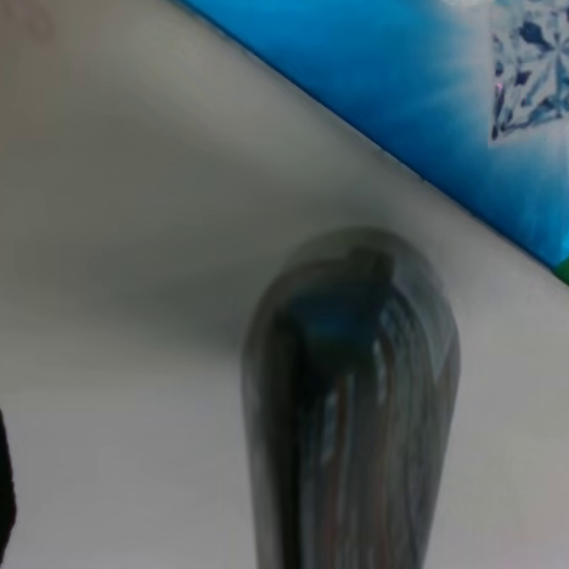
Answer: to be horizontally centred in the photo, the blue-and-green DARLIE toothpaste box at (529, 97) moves left.
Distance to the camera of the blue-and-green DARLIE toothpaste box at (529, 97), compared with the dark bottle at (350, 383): farther.
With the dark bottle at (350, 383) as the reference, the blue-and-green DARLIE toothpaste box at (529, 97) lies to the right in the picture.
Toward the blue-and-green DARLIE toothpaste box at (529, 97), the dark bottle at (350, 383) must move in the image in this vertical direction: up.
